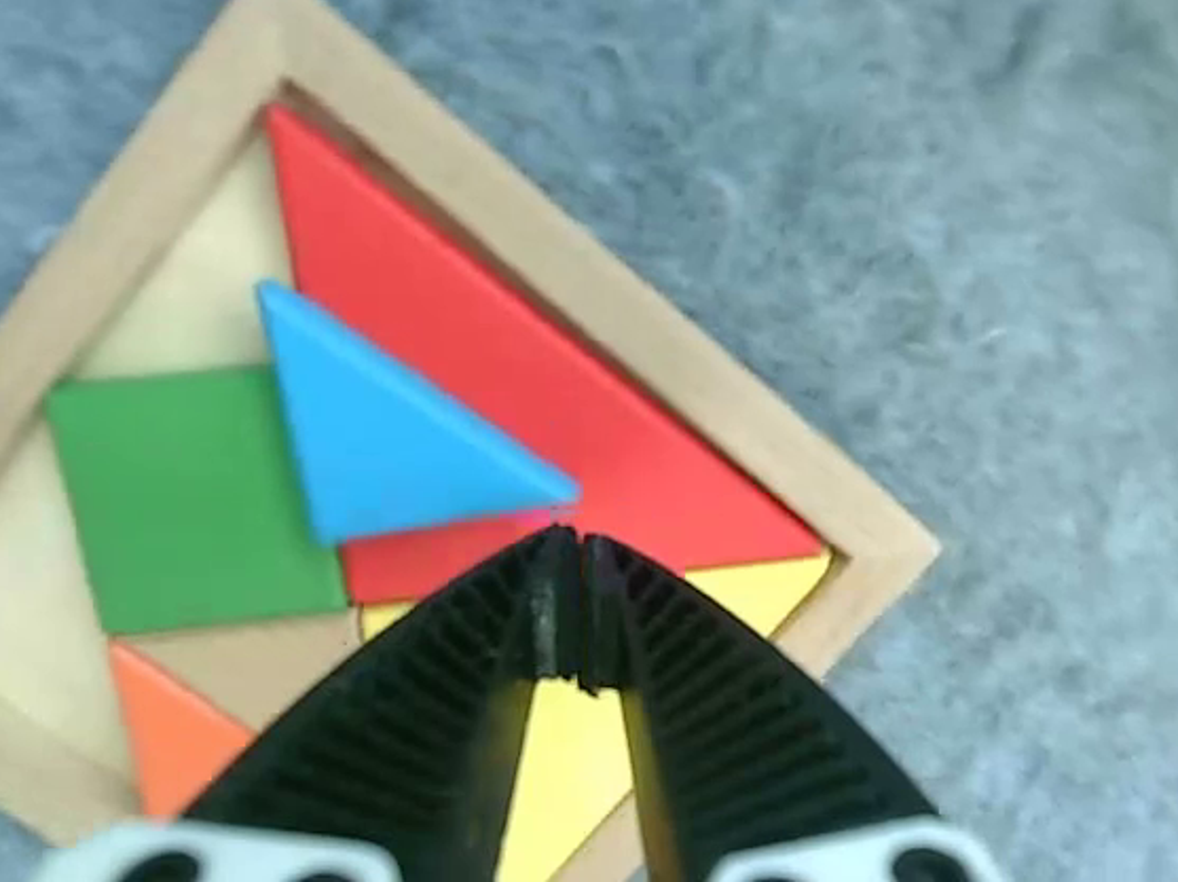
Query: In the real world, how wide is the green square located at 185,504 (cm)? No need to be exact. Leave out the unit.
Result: 3
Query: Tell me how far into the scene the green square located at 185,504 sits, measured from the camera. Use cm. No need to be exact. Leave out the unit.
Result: 13
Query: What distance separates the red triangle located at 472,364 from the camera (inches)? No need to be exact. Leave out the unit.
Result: 5
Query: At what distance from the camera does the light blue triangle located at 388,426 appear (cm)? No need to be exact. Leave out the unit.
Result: 12
